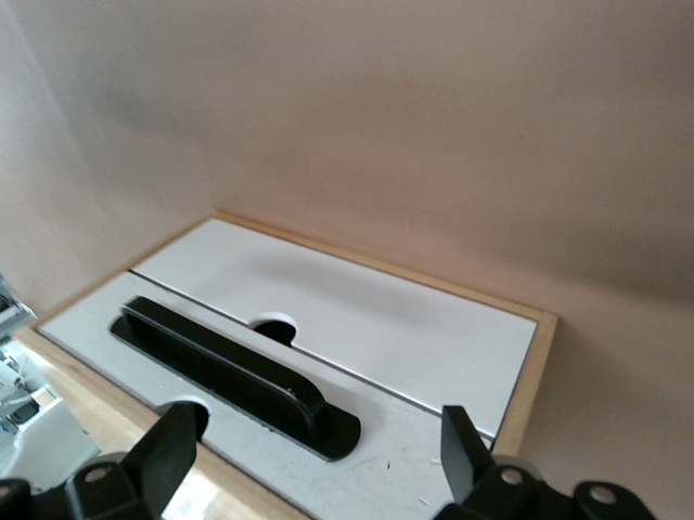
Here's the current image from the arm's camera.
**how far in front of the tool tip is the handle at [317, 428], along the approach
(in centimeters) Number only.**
5.1

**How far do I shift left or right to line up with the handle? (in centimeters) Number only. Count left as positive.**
0.6

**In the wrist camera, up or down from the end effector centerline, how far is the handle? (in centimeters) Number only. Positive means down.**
3.3

